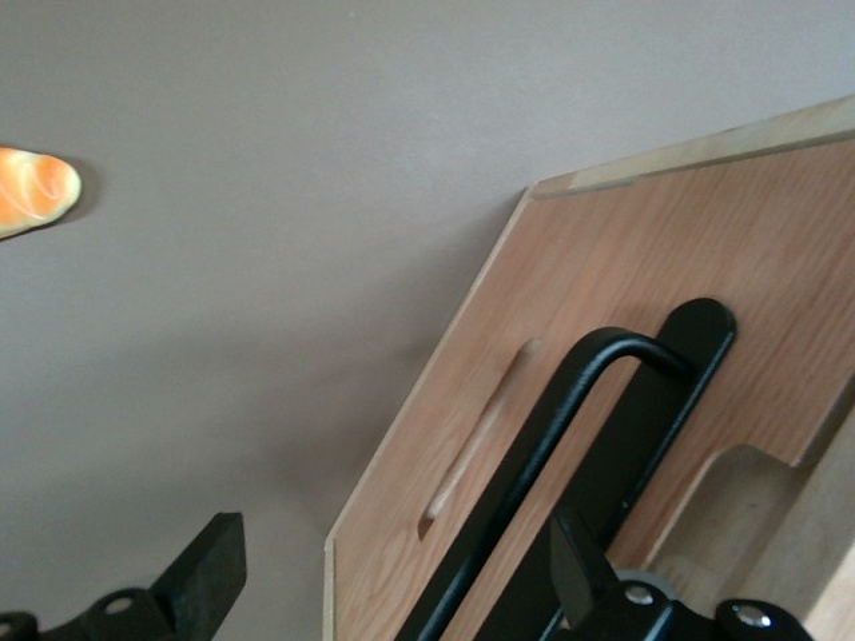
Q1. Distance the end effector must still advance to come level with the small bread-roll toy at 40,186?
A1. 17.9 cm.

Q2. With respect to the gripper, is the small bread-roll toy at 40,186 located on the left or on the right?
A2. Should be left.

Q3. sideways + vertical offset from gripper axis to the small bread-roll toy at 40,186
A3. The gripper should go 23.0 cm left and 11.3 cm up.

